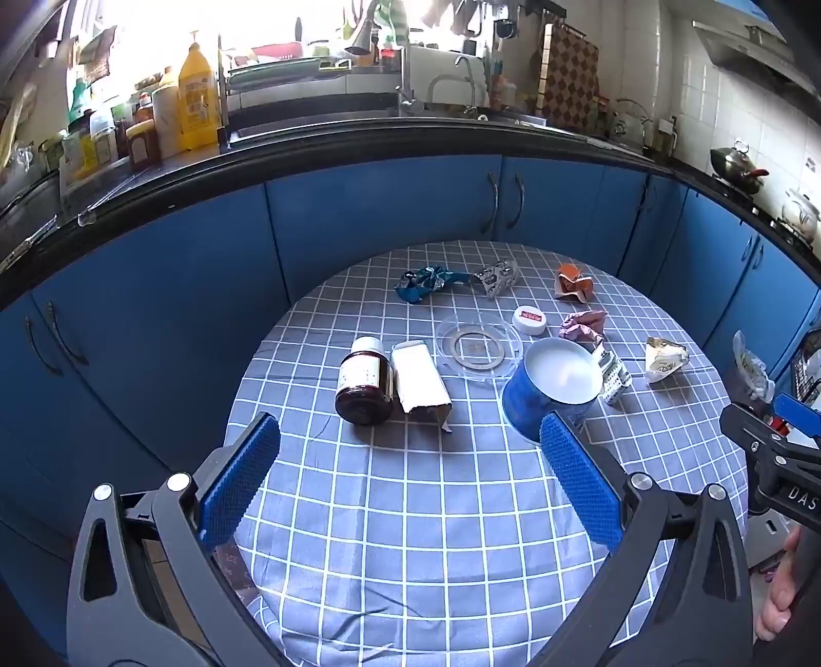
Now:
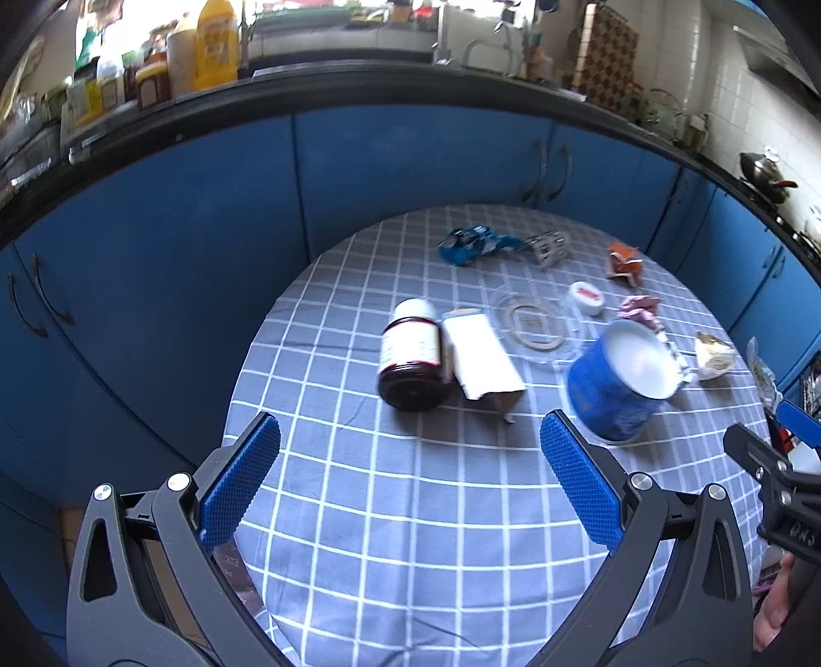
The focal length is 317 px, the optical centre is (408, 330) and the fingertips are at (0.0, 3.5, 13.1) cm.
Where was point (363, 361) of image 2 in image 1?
[329, 388]
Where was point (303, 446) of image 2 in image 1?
[283, 455]
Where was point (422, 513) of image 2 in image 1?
[373, 503]
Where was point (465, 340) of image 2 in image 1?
[406, 367]
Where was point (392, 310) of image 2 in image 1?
[352, 346]
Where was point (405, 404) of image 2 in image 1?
[358, 419]
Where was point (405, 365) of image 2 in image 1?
[355, 388]
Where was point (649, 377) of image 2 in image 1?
[574, 386]
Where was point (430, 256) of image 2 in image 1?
[388, 296]
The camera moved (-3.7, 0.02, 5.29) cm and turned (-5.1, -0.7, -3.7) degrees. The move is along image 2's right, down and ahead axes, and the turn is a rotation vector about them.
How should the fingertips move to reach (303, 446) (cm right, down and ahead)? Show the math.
In image 1: (283, 455)
Lens distortion: too large to triangulate
Estimated depth ~ 17.6 cm
Right of the camera ~ -6.4 cm
Down from the camera ~ 7.0 cm
From the fingertips = (right, down, depth) - fingertips = (-6.4, 7.0, 17.6) - (0.0, 3.5, 13.1) = (-6.4, 3.5, 4.5) cm
Would closing now pinch that exact spot? no
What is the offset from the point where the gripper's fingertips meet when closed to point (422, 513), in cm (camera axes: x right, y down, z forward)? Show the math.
In image 1: (373, 503)
Lens distortion: too large to triangulate
Estimated depth ~ 15.5 cm
Right of the camera ~ 0.8 cm
Down from the camera ~ 10.1 cm
From the fingertips = (right, down, depth) - fingertips = (0.8, 10.1, 15.5) - (0.0, 3.5, 13.1) = (0.8, 6.6, 2.4) cm
Would closing now pinch that exact spot? no
